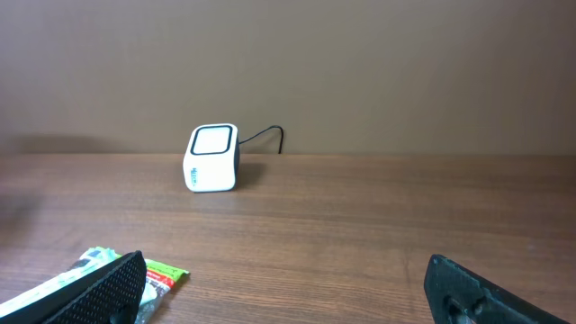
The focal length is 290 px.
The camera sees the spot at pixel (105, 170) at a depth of 63.1 cm.
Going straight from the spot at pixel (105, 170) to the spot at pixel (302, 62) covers 47.8 cm.
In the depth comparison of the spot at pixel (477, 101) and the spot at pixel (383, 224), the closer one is the spot at pixel (383, 224).
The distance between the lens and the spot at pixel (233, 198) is 49.3 cm.
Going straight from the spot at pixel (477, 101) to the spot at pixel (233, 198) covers 47.4 cm.
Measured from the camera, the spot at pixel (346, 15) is 50.6 cm away.
